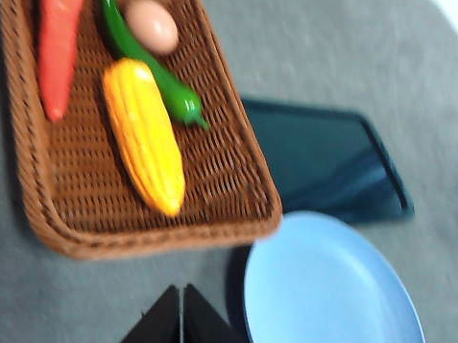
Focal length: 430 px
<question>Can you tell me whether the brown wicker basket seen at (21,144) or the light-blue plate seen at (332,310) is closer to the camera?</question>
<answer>brown wicker basket</answer>
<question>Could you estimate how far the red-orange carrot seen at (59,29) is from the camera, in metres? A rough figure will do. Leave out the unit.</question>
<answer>0.35</answer>
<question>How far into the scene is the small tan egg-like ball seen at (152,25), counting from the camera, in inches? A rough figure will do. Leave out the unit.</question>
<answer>16</answer>
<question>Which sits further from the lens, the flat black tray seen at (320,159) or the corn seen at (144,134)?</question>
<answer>flat black tray</answer>
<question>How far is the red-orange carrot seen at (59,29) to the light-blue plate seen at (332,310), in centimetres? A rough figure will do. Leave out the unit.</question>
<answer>34</answer>
